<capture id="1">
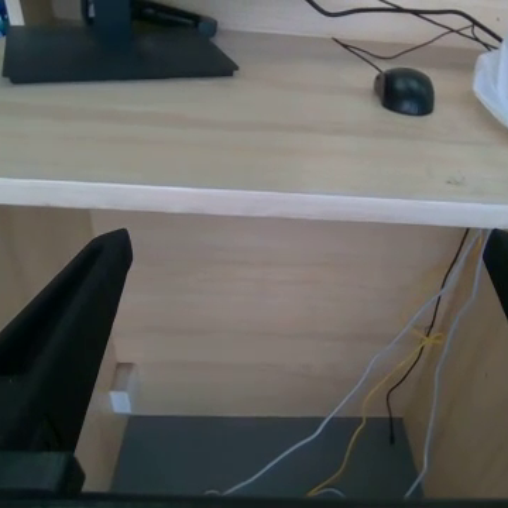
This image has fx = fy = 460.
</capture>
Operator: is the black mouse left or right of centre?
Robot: right
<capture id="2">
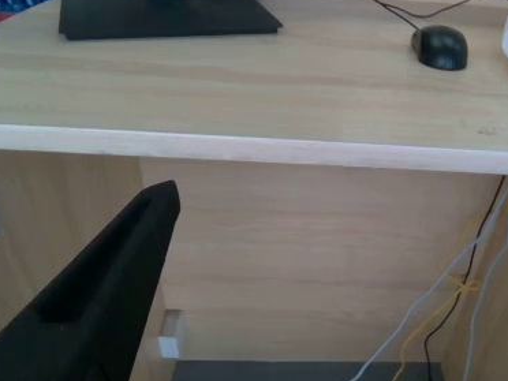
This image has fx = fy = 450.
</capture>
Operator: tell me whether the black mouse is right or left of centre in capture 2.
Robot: right
